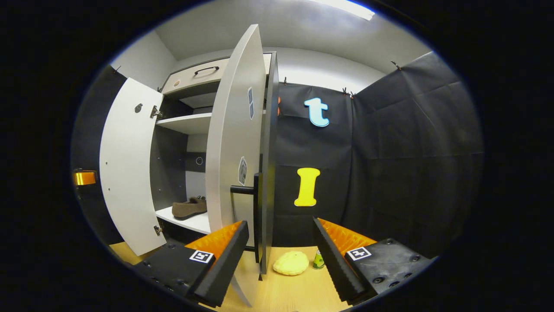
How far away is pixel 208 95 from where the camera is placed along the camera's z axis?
1.779ft

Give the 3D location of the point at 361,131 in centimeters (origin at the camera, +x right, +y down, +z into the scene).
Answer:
(59.6, -22.8, 83.2)

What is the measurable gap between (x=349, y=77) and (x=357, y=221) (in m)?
1.434

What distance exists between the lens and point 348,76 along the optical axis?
97.6 cm

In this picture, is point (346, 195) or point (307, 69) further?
point (307, 69)

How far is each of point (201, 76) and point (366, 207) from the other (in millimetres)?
1223

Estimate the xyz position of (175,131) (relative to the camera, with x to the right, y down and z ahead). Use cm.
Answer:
(-55.1, -17.0, 56.3)

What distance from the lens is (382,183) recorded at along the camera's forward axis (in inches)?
24.53

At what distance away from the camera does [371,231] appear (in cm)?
61.0

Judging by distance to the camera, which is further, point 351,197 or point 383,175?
point 351,197

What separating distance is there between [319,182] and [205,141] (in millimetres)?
782

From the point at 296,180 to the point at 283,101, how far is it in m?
0.654

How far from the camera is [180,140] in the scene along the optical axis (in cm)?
61.9

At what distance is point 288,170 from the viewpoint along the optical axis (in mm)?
919

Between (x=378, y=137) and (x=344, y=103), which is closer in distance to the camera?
(x=378, y=137)

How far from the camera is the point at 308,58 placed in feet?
3.337

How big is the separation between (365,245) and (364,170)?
2.919 feet

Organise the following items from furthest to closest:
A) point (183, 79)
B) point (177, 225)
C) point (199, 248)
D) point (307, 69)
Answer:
point (307, 69) > point (177, 225) > point (183, 79) > point (199, 248)

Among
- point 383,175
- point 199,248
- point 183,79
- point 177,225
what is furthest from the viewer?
point 383,175

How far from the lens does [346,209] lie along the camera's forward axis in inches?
34.04

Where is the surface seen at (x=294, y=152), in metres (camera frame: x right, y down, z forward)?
(0.110, -0.053, 0.921)

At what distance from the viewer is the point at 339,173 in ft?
2.950

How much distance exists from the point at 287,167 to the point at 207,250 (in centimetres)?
85.6
